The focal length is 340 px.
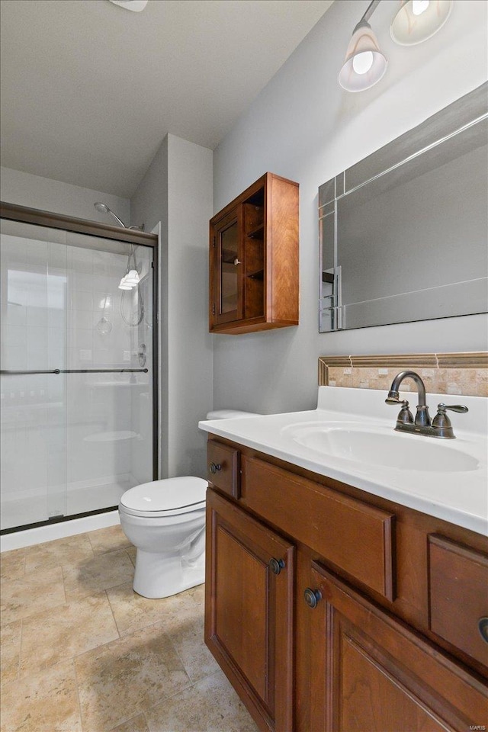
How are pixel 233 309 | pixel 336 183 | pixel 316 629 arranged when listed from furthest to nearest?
1. pixel 233 309
2. pixel 336 183
3. pixel 316 629

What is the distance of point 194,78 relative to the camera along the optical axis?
72.4 inches

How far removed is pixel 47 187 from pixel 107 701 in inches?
128

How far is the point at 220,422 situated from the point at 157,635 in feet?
3.04

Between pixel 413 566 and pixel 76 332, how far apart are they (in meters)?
2.32

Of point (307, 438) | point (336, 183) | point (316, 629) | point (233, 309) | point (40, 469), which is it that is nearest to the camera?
point (316, 629)

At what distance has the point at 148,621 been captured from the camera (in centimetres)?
140

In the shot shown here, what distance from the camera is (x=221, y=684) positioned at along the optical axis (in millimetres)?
1121

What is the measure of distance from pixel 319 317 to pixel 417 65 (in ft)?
2.80

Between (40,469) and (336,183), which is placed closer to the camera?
(336,183)

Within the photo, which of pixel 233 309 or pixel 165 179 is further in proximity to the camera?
pixel 165 179

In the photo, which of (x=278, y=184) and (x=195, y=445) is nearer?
(x=278, y=184)

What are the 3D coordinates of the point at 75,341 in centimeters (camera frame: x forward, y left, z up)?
(229, 113, 17)

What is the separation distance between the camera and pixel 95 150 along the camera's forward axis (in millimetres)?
2443

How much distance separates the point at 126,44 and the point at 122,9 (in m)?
0.18

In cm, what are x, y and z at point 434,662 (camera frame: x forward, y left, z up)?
(47, -26, -40)

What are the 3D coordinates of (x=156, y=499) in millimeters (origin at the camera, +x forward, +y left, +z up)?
(1570, 400, -613)

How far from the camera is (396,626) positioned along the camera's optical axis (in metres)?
0.52

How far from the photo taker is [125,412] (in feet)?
8.13

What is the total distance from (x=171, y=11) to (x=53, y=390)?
2.07 metres

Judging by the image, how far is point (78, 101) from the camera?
2.01 m

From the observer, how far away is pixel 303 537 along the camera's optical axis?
70 centimetres

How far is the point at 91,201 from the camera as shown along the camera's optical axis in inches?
118
